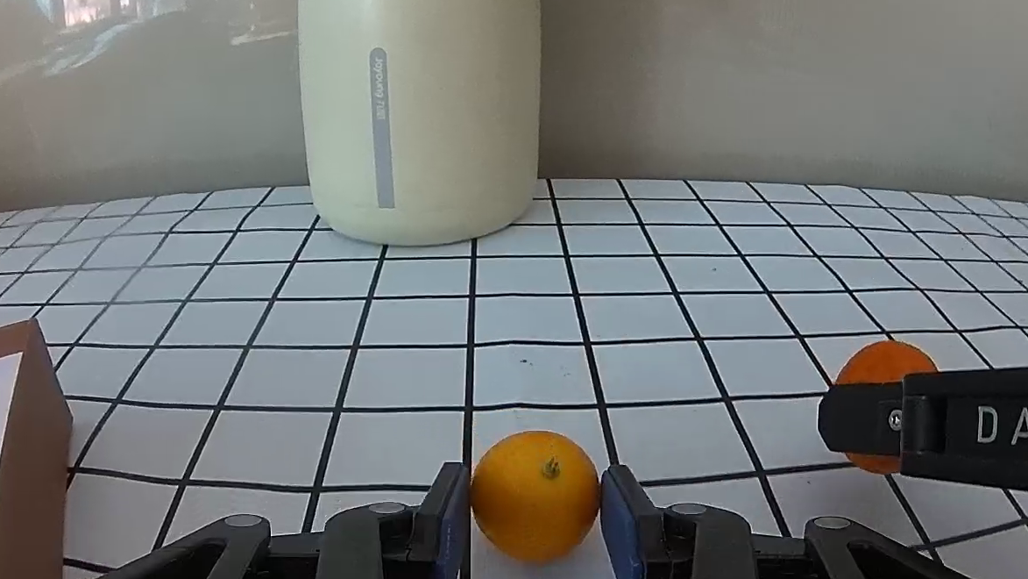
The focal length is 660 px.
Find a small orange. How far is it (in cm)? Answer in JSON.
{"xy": [535, 490], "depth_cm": 14.1}
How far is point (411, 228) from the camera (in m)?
0.321
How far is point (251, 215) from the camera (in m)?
0.368
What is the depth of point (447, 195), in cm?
31.7
